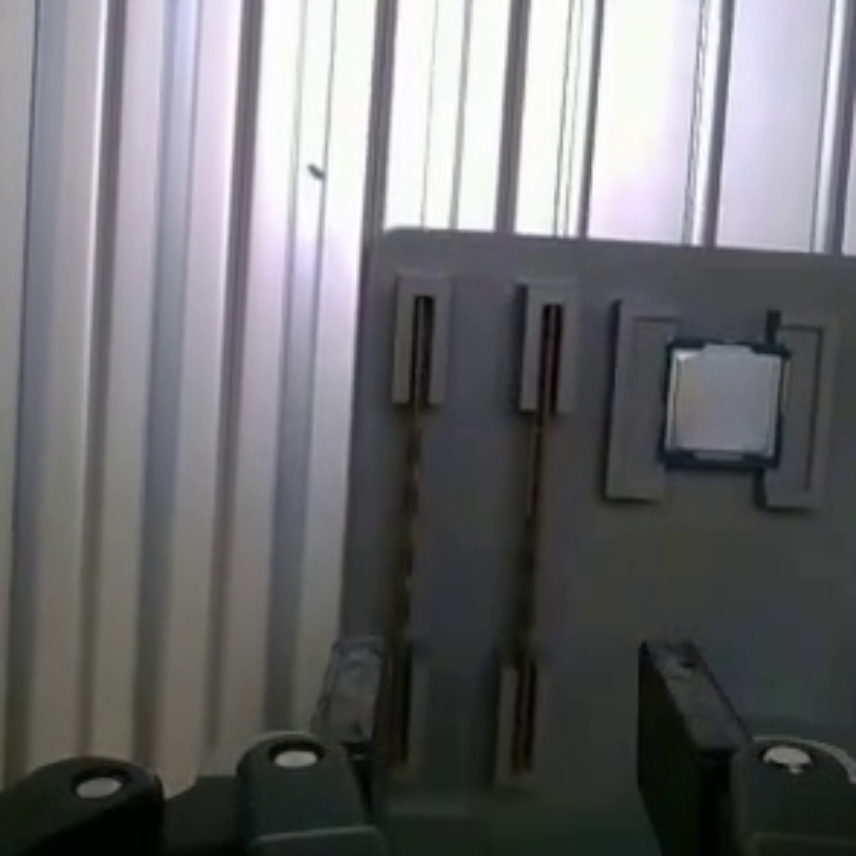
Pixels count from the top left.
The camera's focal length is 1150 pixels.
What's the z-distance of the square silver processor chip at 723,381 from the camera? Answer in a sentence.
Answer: The photo places the square silver processor chip at 723,381 at a depth of 33 cm.
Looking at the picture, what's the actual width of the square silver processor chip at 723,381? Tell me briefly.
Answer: The square silver processor chip at 723,381 measures 3 cm across.
